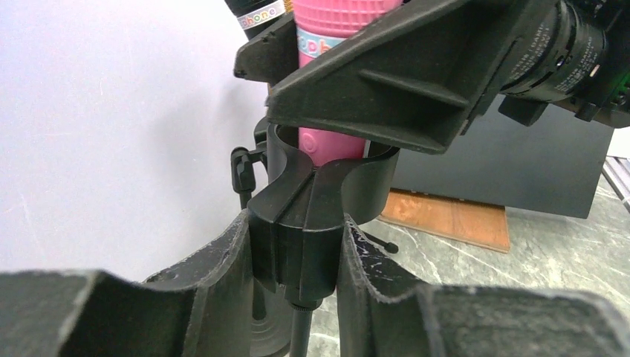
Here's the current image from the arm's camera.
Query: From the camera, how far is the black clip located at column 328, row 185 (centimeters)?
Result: Close to 13 cm.
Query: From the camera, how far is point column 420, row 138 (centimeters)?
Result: Close to 14 cm.
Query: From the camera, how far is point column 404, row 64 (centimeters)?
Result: Close to 12 cm.
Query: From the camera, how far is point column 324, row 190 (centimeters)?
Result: Close to 13 cm.
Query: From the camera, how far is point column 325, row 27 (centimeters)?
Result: Close to 11 cm.
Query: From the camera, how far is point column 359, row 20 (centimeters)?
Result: Close to 11 cm.
